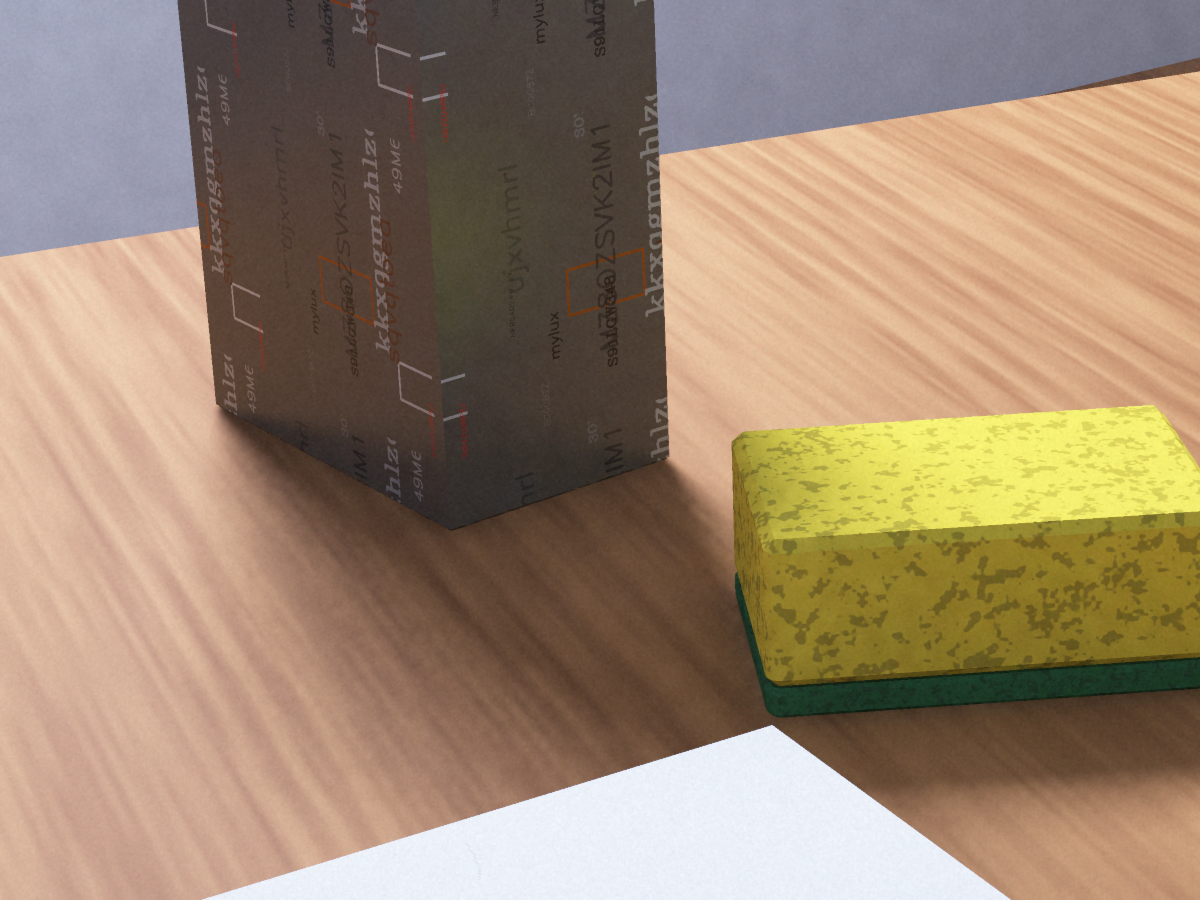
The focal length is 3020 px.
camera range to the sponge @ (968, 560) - 21 inches
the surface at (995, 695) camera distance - 22 inches
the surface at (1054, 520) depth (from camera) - 21 inches
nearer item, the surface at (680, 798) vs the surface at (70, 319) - the surface at (680, 798)
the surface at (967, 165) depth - 34 inches
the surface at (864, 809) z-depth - 18 inches
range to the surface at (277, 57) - 25 inches
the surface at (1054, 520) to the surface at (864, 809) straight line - 4 inches
